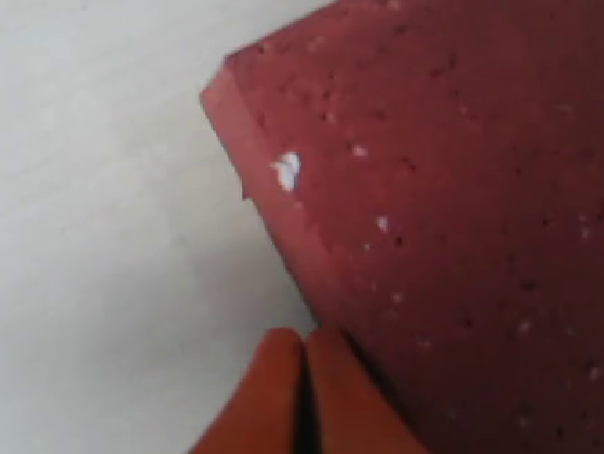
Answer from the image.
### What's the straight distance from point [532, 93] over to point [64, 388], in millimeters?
105

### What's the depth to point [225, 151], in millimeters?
140

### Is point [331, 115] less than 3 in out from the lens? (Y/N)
N

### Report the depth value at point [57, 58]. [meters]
0.133

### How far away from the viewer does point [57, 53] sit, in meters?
0.133

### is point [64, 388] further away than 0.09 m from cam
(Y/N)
Y

